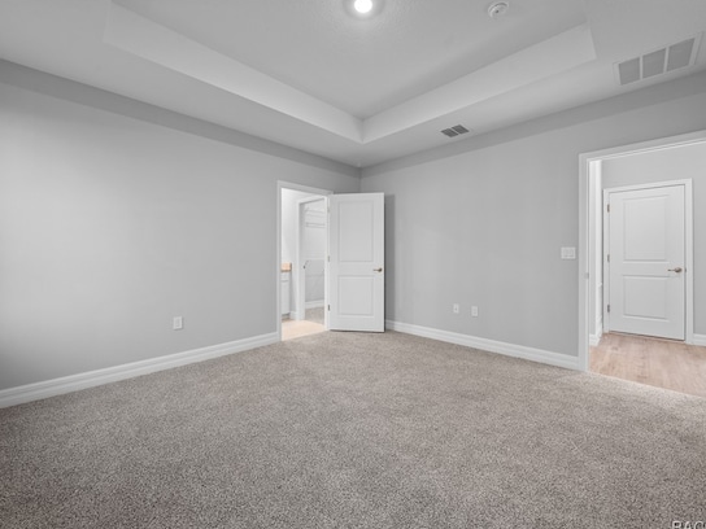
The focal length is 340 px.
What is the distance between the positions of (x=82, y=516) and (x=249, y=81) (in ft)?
10.5

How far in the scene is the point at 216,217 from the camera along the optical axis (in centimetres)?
371

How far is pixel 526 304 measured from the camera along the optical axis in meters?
3.67

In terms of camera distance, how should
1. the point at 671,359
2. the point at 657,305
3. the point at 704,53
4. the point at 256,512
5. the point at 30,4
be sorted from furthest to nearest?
1. the point at 657,305
2. the point at 671,359
3. the point at 704,53
4. the point at 30,4
5. the point at 256,512

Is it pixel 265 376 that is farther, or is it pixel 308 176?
pixel 308 176

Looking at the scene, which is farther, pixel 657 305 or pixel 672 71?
pixel 657 305

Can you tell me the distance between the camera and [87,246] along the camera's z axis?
2.86 metres

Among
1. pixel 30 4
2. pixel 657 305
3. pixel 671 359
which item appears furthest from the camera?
pixel 657 305

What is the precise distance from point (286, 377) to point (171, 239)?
5.79 ft

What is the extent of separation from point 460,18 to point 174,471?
3.34 m

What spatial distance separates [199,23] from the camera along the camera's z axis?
2496 millimetres

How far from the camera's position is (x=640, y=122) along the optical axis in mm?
2938

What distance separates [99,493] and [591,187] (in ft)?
18.5

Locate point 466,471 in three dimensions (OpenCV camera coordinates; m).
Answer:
(0.58, 1.05, 1.73)

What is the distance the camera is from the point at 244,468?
176 centimetres

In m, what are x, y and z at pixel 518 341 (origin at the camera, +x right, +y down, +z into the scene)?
(1.81, 0.85, 3.72)

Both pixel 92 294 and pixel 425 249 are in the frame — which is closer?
pixel 92 294

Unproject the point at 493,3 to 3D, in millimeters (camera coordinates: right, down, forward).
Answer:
(932, -1732, 2272)

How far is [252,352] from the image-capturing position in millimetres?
3898

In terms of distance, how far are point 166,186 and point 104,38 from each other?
1292 mm

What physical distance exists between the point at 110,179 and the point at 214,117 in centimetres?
116

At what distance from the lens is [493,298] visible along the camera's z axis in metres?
3.94

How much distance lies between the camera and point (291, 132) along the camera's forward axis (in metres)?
3.88
